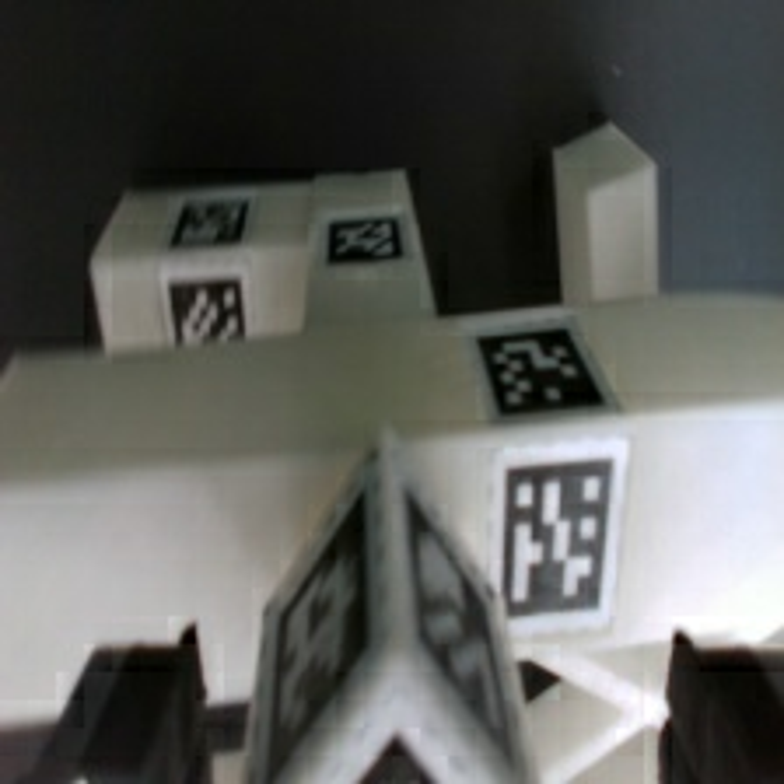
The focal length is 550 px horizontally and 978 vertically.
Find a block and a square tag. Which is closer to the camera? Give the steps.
Block: pixel (386, 656), depth ≈ 6.1 cm
Square tag: pixel (201, 222), depth ≈ 16.0 cm
Depths: 6.1 < 16.0
Closer to the camera: block
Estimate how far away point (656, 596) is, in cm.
10.6
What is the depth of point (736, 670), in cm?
7.3
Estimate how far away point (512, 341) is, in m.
0.111
